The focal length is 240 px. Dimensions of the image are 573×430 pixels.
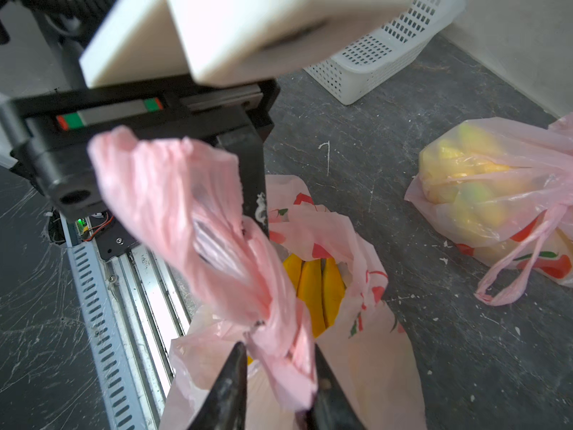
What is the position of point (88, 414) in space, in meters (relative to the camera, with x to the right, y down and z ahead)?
(-0.248, 0.232, 0.291)

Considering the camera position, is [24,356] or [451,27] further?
[451,27]

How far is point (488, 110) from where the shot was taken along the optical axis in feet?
1.506

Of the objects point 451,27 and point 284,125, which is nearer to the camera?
point 284,125

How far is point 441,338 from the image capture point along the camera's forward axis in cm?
32.1

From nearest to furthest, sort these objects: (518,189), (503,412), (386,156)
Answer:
1. (518,189)
2. (503,412)
3. (386,156)

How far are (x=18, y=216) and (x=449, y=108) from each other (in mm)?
785

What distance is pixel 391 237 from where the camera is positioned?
371 millimetres

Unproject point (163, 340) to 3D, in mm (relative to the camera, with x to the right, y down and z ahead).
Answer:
(-169, 160, 323)

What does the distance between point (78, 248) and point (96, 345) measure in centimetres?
14.5

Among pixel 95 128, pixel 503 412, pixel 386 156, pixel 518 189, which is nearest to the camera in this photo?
pixel 95 128

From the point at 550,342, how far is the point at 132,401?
53.5cm

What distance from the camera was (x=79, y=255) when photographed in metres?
0.365

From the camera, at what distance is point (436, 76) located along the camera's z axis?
1.618 ft

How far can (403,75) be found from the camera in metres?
0.496

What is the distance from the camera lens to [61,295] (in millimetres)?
343

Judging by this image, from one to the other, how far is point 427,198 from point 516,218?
0.096 metres

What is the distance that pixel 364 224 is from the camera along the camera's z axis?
0.379m

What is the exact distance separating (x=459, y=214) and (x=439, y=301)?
117 mm

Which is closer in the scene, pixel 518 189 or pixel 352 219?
pixel 518 189

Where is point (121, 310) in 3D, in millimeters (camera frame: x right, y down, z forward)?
(-236, 127, 336)

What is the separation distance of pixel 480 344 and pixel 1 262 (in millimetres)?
706

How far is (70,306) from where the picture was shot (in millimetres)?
338
